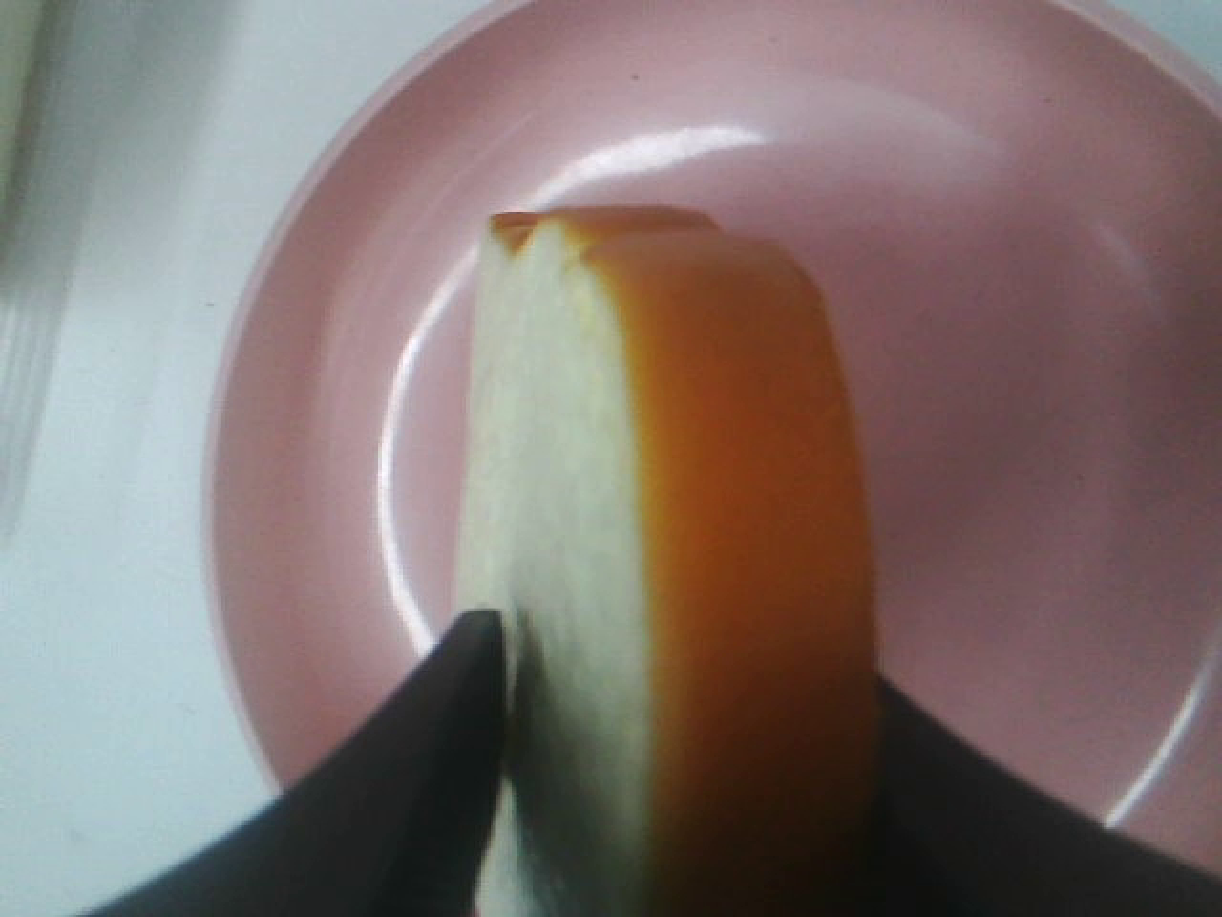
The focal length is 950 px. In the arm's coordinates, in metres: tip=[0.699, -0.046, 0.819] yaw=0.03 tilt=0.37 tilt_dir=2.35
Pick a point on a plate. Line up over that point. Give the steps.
Plate: pixel (990, 172)
Where the gripper would land: (613, 673)
Offset right in the image ≈ 0.050 m
Offset up in the image ≈ 0.070 m
Image right, in the arm's axes = (cos(yaw), sin(yaw)) = (cos(0.03), sin(0.03)) = (1.000, 0.030)
Image up, in the arm's axes = (-sin(yaw), cos(yaw)) = (-0.030, 1.000)
Move = offset right × image right + offset up × image up = 0.050 × (1.000, 0.030) + 0.070 × (-0.030, 1.000) = (0.048, 0.072) m
New position = tip + move = (0.699, -0.046) + (0.048, 0.072) = (0.747, 0.026) m
Length of the move = √(0.048² + 0.072²) = 0.087 m
Lined up already (within 0.02 m)? 0.087 ≥ 0.02, so no
